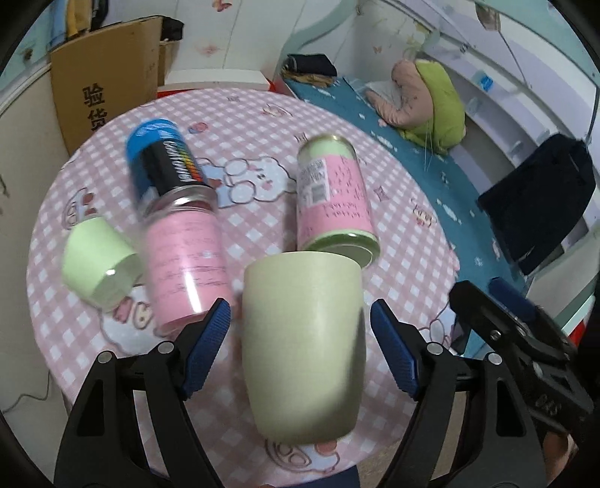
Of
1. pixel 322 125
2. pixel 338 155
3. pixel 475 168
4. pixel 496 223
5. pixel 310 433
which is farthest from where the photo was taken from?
pixel 475 168

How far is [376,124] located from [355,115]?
0.142 meters

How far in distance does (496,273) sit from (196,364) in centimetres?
126.1

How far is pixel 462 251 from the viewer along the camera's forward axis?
78.3 centimetres

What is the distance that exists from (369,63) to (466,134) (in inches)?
37.05

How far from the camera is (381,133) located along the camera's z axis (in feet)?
3.675

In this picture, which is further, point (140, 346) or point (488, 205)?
point (488, 205)

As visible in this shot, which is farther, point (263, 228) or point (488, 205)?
point (488, 205)

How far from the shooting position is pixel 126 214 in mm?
173

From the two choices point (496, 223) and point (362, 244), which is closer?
point (362, 244)

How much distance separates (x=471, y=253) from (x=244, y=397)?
3.384 ft

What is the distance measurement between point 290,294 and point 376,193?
24.3 centimetres

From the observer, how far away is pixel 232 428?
0.116 meters

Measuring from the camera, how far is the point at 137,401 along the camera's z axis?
0.101 meters

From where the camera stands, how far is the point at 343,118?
106.6cm

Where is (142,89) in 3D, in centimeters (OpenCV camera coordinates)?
(-60.7, -58.4, 58.1)

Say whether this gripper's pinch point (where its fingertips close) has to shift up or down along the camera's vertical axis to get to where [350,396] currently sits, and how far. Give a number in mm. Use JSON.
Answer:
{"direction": "down", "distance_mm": 40}

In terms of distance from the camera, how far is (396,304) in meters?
0.213

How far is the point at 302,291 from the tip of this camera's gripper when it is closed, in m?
0.028

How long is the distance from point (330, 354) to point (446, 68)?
2.025 meters

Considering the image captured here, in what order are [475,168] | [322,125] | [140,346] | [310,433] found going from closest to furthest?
[310,433]
[140,346]
[322,125]
[475,168]

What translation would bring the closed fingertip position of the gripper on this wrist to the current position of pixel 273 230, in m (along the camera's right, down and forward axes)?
(-0.024, -0.046, 0.086)

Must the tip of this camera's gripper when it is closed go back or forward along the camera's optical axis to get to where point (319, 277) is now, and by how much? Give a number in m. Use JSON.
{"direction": "back", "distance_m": 0.021}

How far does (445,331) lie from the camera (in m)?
0.212

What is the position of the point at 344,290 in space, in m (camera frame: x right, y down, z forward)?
(0.022, 0.025, 0.113)

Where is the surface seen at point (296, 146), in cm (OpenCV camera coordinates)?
(-0.6, -13.2, 30.2)

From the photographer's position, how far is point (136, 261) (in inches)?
5.32
